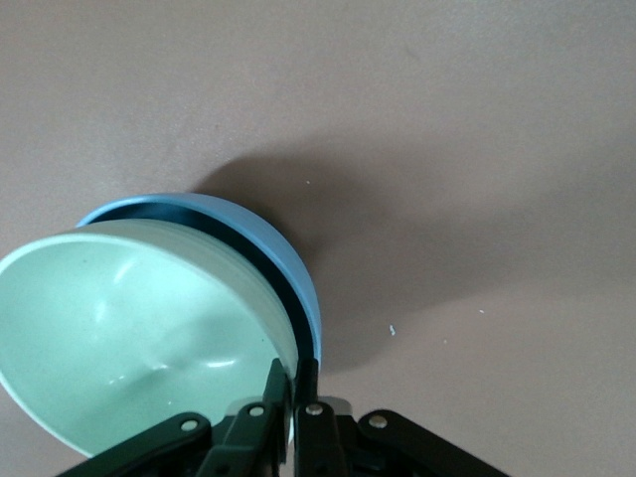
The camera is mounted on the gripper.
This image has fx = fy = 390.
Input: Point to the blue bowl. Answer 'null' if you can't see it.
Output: 273,249
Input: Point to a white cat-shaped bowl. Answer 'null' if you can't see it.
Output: null
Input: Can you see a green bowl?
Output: Yes
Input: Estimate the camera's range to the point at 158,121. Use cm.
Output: Roughly 19.9 centimetres
